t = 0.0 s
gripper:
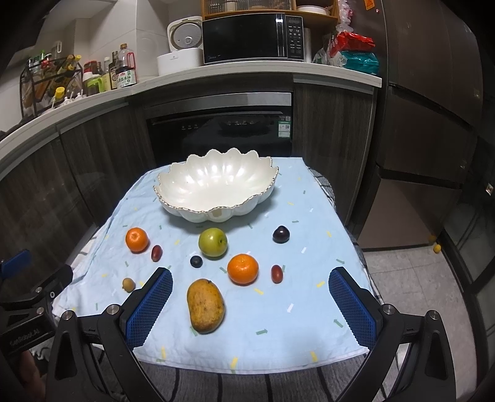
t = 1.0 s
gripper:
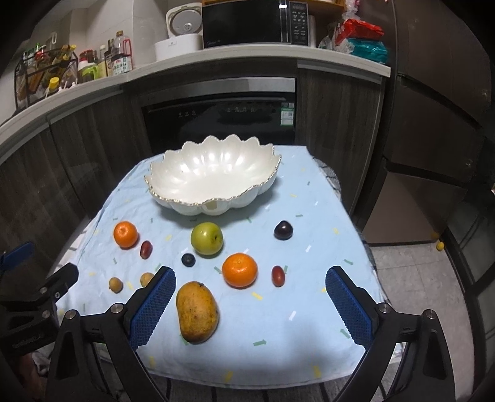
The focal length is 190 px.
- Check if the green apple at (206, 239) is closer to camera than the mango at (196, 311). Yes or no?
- No
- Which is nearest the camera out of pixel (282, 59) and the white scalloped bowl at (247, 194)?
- The white scalloped bowl at (247, 194)
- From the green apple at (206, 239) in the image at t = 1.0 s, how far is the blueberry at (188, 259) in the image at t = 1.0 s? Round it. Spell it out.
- Four centimetres
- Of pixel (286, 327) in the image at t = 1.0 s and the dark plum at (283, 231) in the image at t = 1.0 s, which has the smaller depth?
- Pixel (286, 327) in the image at t = 1.0 s
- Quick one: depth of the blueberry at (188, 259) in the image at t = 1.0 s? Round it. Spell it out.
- Twenty-six centimetres
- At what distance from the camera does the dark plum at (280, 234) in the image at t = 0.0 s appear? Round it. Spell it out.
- Thirty-two centimetres
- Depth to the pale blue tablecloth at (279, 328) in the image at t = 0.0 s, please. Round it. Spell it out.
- Twenty-one centimetres
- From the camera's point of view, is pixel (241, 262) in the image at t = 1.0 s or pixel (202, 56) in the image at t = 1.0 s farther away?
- Pixel (202, 56) in the image at t = 1.0 s
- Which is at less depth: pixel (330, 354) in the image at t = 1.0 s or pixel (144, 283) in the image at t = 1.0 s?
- Pixel (330, 354) in the image at t = 1.0 s
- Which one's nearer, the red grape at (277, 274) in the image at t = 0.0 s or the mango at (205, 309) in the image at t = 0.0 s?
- The mango
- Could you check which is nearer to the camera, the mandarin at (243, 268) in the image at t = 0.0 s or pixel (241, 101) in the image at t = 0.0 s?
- The mandarin at (243, 268) in the image at t = 0.0 s
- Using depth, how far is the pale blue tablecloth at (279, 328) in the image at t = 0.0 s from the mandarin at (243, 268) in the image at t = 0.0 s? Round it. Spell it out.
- Ten centimetres
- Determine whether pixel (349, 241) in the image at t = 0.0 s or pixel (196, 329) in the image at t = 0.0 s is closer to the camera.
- Pixel (196, 329) in the image at t = 0.0 s
